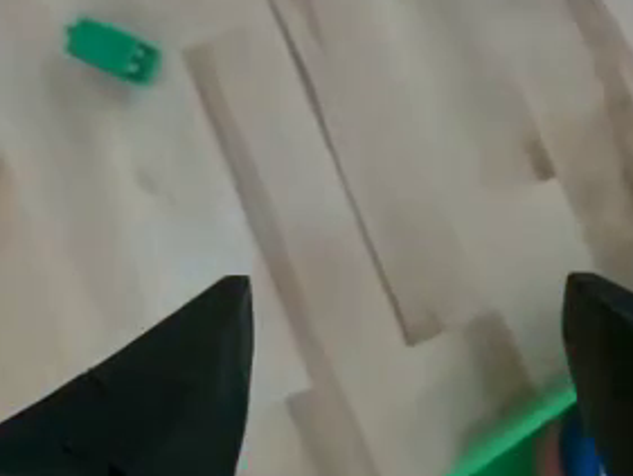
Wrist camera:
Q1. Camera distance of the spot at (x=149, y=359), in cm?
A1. about 7.9 cm

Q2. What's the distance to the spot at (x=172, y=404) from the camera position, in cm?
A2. about 7.2 cm

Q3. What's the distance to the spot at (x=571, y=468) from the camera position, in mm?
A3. about 274 mm

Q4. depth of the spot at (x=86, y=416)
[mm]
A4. about 67 mm

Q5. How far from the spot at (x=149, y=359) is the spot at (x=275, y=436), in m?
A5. about 0.255 m

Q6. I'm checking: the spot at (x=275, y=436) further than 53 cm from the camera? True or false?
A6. false

